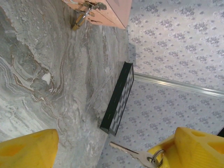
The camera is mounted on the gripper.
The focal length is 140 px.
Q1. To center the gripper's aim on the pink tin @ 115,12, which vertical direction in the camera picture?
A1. up

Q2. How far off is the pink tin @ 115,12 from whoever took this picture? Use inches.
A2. 9.4 inches

